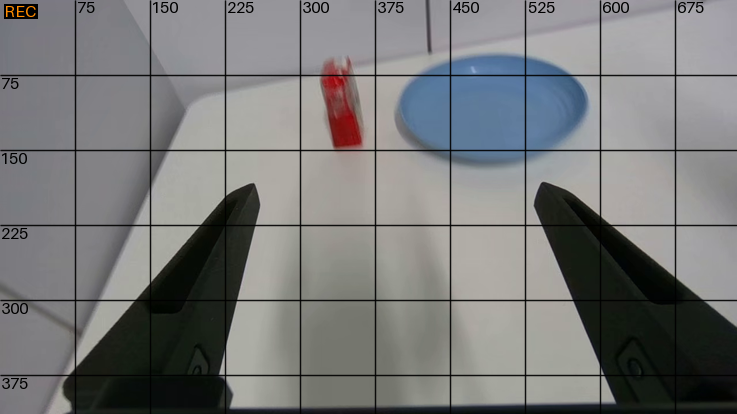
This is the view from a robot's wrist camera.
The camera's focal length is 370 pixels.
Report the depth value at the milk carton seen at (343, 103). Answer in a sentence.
Its depth is about 383mm.
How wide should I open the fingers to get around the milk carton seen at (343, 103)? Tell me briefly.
Somewhere near 36mm.
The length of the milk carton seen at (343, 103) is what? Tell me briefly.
Looks like 95mm.
